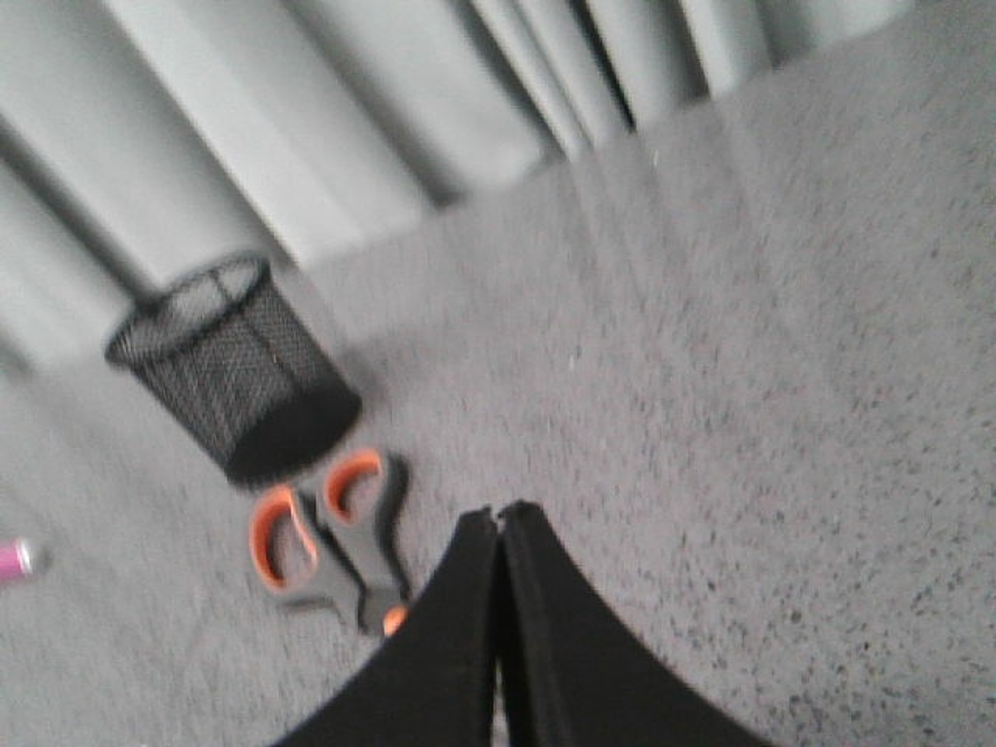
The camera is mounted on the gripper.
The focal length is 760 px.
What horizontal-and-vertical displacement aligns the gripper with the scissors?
5.9 cm to the left and 11.9 cm down should do it.
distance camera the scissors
30.8 cm, roughly.
